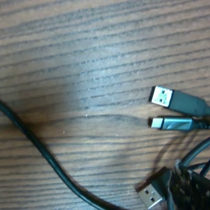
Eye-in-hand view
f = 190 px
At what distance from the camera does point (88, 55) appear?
The camera is 13.0 centimetres from point (88, 55).
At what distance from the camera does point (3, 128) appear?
The camera is 11.8 centimetres from point (3, 128).
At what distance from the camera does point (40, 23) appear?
The camera is 12.1 centimetres from point (40, 23).
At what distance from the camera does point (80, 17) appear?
The camera is 12.7 centimetres from point (80, 17).
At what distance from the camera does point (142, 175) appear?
The camera is 14.3 centimetres from point (142, 175).
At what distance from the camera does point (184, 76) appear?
The camera is 14.8 centimetres from point (184, 76).
